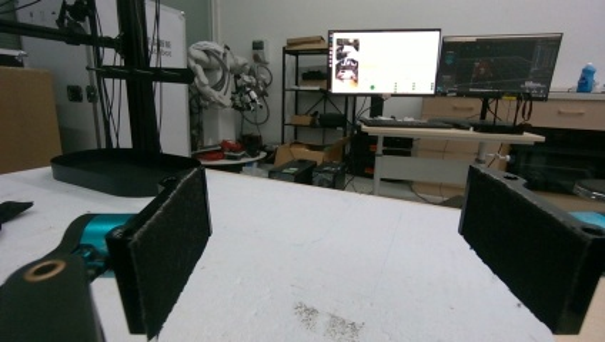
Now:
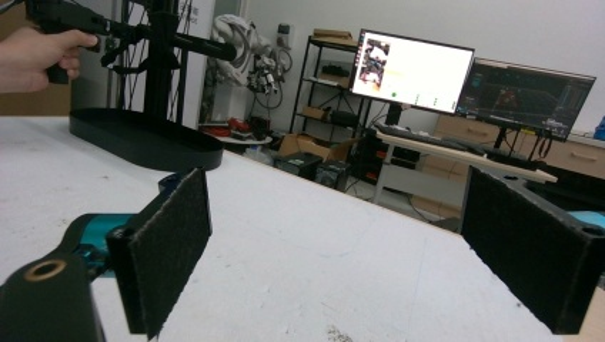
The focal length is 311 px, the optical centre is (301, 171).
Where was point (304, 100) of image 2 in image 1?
[290, 109]
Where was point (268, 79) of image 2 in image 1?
[252, 95]
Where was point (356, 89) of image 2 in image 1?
[334, 88]
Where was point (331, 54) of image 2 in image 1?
[308, 60]
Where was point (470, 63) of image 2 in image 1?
[439, 43]
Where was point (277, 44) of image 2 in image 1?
[254, 61]
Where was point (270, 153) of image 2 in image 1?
[267, 167]
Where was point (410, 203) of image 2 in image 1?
[412, 189]
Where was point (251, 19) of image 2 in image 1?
[225, 41]
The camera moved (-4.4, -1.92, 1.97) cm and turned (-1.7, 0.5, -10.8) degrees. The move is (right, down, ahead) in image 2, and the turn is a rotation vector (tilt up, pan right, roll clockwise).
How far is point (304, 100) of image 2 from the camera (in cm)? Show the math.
Match in image 1: (290, 109)
Lens distortion: small
Without the rotation = (290, 109) rotated by (1.7, -0.5, 10.8) degrees = (300, 98)
Disparity in x = 300 - 304 = -4 px, too small to triangulate
Depth ≈ 351.2 cm
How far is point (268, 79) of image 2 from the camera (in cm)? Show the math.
Match in image 1: (252, 95)
Lens distortion: small
Without the rotation = (252, 95) rotated by (1.7, -0.5, 10.8) degrees = (265, 77)
Disparity in x = 265 - 268 = -3 px, too small to triangulate
Depth ≈ 307.8 cm
